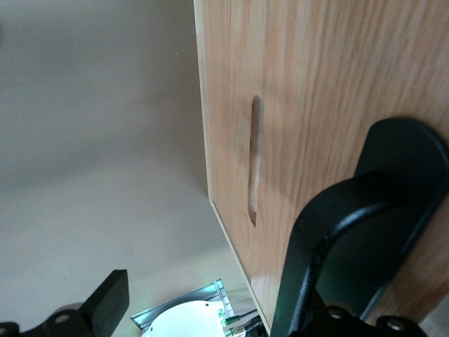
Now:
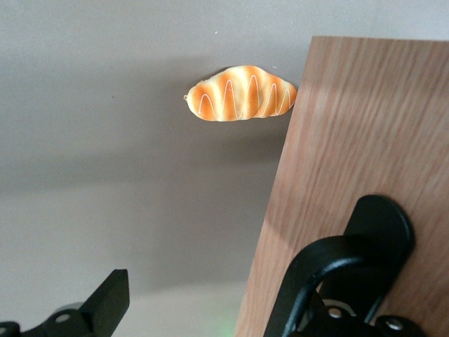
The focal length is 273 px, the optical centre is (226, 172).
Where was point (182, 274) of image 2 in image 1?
[10, 276]
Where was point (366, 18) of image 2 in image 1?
out of view
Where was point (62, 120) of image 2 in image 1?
out of view
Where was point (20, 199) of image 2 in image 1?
out of view
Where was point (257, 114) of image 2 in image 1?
out of view
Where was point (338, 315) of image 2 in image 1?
on the gripper
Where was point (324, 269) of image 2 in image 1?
on the gripper
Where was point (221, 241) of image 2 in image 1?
[34, 233]
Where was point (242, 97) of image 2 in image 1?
out of view
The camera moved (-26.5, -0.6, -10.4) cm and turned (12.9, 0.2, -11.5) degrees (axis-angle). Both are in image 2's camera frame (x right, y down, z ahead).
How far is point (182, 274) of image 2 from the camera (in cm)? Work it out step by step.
In image 1: (10, 276)
Lens distortion: small
Corrected for the turn = (10, 276) rotated by (-12.9, -0.2, 11.5) degrees = (-38, 301)
Disparity in x = -38 − 182 = -220 px
Pixels from centre = -38 − 226 = -264 px
Depth = (focal length × move right − pixels from centre × move ahead) / disparity = (273 × (-26.5) − (-264) × (-10.4)) / (-220) = (-7234.5 − 2745.6) / (-220) = -9980.1 / (-220) = 45.4 cm
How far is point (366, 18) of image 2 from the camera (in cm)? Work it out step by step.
In image 1: out of view, so can't triangulate
Estimated depth ≈ 33.4 cm
